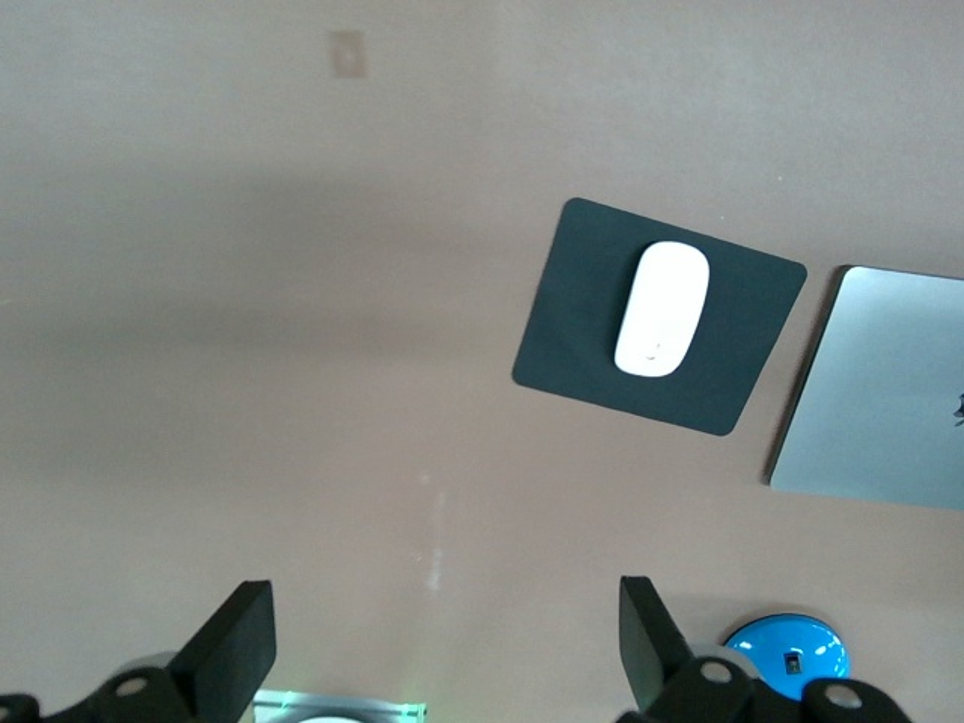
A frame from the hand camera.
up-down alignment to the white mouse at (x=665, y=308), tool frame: up by 8.3 centimetres
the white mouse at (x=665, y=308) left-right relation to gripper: right
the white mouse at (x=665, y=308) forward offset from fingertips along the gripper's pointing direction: 30.5 centimetres
